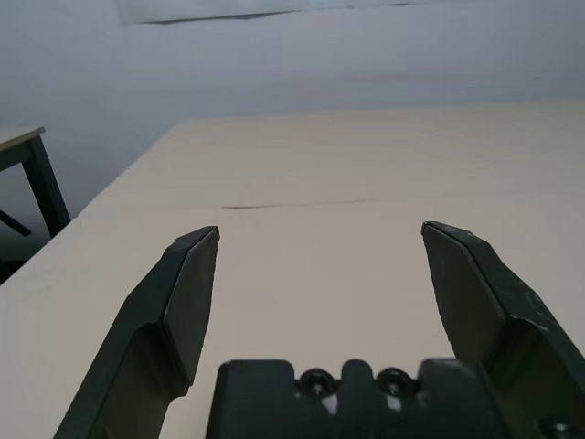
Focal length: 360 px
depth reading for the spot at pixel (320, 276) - 30 cm
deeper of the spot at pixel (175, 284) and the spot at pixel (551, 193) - the spot at pixel (551, 193)
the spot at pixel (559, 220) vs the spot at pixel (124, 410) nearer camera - the spot at pixel (124, 410)
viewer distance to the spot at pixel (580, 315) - 25 cm
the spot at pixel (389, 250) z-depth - 33 cm
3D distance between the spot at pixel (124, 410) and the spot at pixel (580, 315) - 30 cm
